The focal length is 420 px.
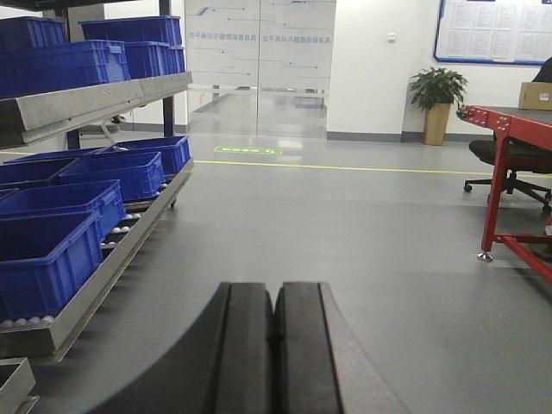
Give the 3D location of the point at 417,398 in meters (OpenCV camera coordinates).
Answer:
(0.463, 0.653, 1.330)

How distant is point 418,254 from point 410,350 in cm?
85.0

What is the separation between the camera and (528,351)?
1.554 metres

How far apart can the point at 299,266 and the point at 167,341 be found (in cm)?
80.4

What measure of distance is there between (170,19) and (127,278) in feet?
4.348

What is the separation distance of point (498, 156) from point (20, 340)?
7.079 ft

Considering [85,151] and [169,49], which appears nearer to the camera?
[169,49]

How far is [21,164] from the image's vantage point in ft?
6.900

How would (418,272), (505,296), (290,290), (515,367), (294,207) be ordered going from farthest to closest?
(294,207), (418,272), (505,296), (515,367), (290,290)

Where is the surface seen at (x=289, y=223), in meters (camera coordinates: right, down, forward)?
(0.128, 0.220, 2.648)

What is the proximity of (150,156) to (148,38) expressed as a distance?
60.8 cm

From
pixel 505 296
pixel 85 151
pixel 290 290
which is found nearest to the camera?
pixel 290 290

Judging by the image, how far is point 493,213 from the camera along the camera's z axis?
7.222ft

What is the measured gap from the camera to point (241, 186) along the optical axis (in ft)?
11.053

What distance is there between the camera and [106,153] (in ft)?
7.543

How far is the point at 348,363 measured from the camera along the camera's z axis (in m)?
0.084

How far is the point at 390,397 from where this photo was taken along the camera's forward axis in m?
0.074

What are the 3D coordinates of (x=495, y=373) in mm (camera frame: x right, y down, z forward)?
(764, 626, 1439)

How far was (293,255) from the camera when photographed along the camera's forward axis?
223.4 cm

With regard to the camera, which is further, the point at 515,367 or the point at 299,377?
the point at 515,367

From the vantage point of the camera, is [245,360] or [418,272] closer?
[245,360]

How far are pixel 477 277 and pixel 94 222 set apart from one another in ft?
5.766

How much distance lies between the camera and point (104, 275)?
1.326m
